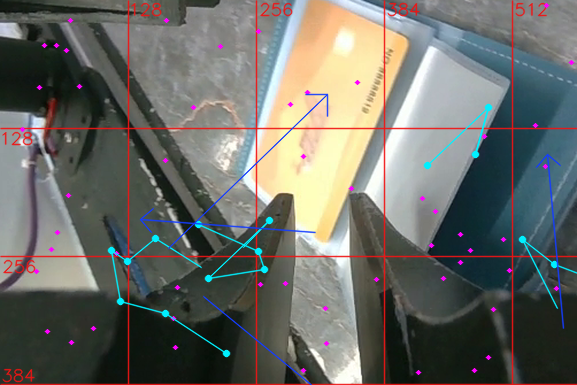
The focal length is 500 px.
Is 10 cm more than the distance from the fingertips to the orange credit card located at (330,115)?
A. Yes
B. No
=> A.
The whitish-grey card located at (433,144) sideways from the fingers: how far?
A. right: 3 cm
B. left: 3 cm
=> A.
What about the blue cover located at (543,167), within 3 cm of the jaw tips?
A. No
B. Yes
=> A.
